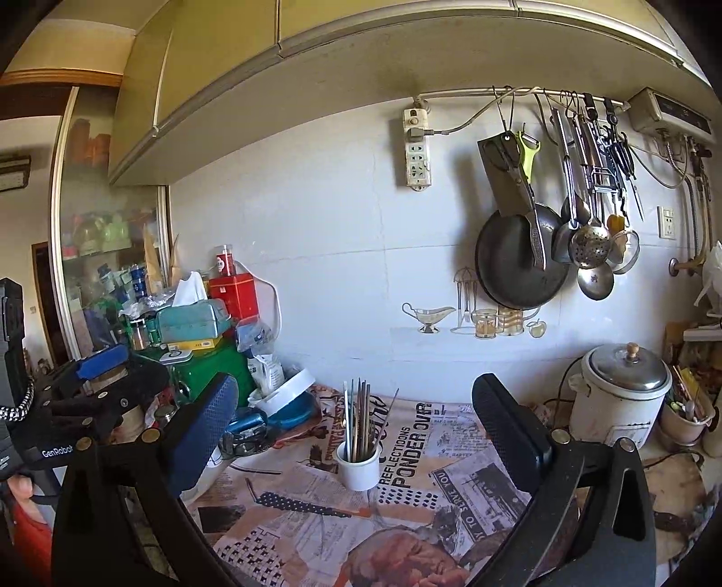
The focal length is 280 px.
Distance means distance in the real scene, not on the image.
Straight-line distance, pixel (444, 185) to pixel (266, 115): nineteen inches.
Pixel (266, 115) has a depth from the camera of twenty-three inches.
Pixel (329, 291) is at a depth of thirty inches.
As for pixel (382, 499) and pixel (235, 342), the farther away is pixel (235, 342).
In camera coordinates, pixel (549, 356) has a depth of twenty-three inches.
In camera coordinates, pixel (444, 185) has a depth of twenty-three inches.
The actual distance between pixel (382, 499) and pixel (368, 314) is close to eighteen inches.
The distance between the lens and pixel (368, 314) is twenty-nine inches.
